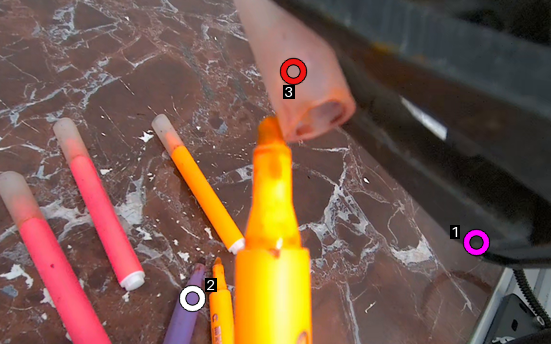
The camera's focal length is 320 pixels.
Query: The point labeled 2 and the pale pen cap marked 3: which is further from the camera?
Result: the point labeled 2
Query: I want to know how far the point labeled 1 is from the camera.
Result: 81 mm
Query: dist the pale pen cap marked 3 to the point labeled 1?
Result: 61 mm
